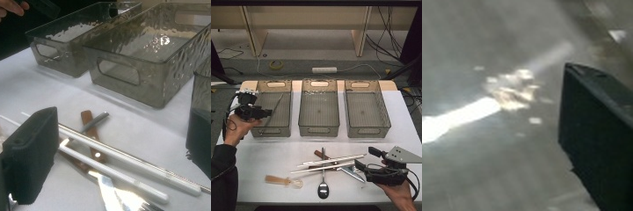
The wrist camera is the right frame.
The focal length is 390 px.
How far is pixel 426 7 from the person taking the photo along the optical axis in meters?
0.230

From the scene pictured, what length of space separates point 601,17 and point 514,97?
3.45 inches

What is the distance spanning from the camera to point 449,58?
0.735 feet

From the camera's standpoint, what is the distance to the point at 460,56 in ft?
0.743

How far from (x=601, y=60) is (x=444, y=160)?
118 mm

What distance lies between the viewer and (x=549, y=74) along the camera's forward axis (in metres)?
0.242

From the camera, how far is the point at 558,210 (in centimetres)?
21.5

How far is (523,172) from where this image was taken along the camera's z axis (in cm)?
21.5

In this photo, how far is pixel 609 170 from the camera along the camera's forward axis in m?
0.087

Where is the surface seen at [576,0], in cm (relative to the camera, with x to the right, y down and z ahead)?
(3.2, -7.0, 26.7)

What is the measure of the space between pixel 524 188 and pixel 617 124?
137mm

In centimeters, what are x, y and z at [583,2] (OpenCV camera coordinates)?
(3.7, -6.9, 26.8)

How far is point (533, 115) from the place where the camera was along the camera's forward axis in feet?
0.749

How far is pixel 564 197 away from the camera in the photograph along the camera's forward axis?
218 millimetres

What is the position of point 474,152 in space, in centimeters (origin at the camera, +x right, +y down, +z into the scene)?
(-2.9, 2.5, 21.0)
